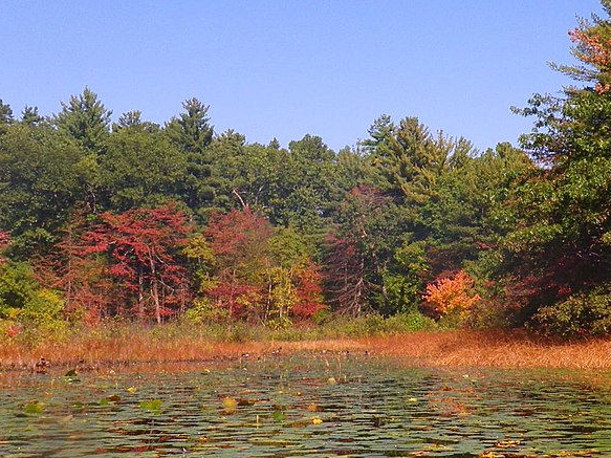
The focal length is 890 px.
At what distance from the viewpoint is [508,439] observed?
6927 mm

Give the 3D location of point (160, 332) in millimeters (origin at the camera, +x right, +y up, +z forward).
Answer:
(-4007, -2930, 25727)

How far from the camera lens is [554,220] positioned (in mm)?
20920

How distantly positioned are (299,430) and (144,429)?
1416 millimetres

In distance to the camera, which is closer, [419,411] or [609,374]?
[419,411]

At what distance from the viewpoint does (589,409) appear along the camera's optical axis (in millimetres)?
9045

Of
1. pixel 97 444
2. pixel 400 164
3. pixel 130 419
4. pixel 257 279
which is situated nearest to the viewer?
pixel 97 444

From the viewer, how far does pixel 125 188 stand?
4614 cm

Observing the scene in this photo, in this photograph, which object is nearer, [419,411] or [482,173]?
[419,411]

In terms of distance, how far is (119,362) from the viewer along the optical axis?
21.4 m

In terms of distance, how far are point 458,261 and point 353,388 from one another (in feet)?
96.8

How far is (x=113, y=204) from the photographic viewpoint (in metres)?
45.5

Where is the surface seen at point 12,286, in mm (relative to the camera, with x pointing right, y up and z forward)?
(-11464, -2305, 36923)

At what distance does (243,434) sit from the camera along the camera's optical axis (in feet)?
25.4

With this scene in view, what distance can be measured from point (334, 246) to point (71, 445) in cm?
4061

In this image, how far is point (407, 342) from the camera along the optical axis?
3090 cm

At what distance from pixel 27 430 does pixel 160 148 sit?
42.0 meters

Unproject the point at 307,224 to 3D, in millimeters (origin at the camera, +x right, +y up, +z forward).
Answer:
(206, 247, 55928)

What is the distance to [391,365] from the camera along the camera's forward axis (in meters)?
21.2

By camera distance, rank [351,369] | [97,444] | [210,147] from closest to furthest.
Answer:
1. [97,444]
2. [351,369]
3. [210,147]

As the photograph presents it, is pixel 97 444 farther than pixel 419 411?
No

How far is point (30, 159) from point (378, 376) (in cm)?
2876

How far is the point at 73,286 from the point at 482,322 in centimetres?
2022
